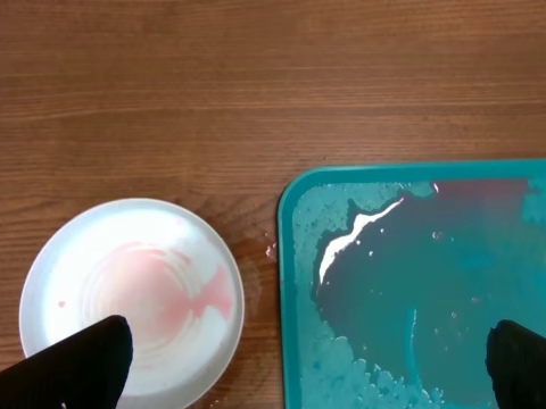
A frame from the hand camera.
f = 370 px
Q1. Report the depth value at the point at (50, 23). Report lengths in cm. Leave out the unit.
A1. 39.6

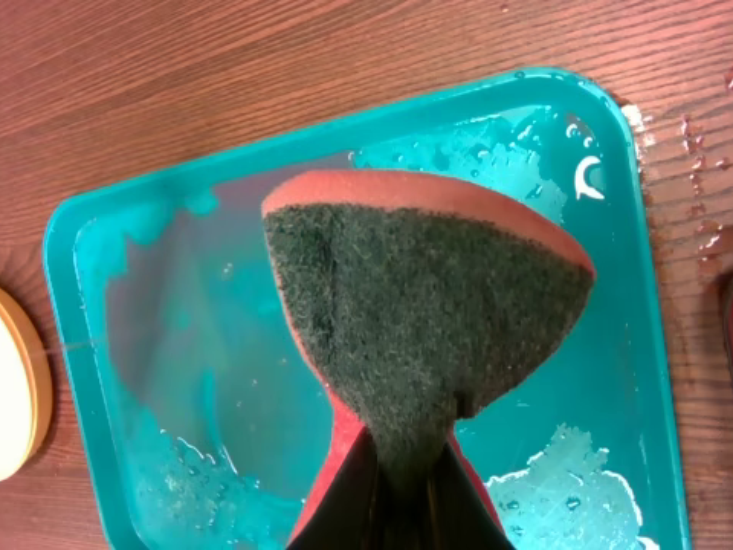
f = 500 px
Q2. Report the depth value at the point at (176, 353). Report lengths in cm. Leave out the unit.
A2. 37.1

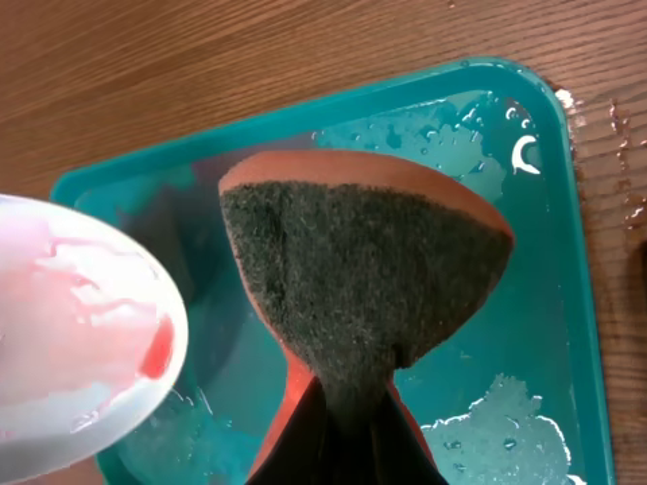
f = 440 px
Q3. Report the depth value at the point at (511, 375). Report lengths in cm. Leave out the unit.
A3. 25.9

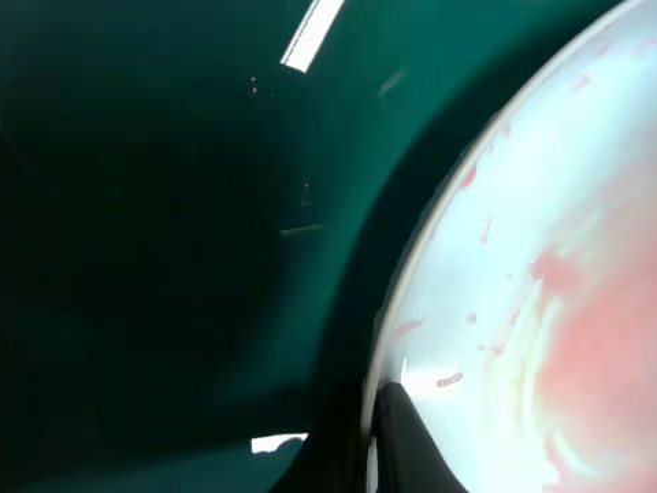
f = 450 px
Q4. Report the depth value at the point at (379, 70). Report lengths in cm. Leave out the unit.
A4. 7.8

